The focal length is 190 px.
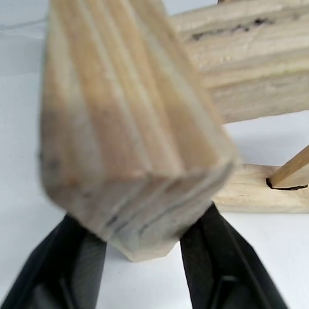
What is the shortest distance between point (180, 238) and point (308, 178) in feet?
0.37

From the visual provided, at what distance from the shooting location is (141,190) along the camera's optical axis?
49mm

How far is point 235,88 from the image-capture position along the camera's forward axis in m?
0.06

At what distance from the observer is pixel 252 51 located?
0.196 feet

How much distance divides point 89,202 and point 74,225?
21mm

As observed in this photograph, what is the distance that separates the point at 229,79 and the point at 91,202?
0.05 m

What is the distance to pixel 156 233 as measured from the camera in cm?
7.0

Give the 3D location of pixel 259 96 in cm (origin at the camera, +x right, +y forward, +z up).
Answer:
(3.3, 6.3, 1.8)

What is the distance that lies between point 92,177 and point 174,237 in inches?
1.96

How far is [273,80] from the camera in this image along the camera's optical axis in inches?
2.37

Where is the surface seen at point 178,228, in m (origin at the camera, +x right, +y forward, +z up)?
(0.009, 0.070, -0.027)

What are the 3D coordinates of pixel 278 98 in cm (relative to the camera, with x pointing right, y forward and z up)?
(4.0, 6.5, 1.8)

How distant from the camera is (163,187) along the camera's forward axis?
4.9 cm

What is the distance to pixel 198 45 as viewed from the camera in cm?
6.2

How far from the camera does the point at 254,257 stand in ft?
0.20

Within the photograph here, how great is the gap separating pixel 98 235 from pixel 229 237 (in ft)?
0.15

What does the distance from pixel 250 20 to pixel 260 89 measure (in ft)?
0.07

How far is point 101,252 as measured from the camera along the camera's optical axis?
0.243ft
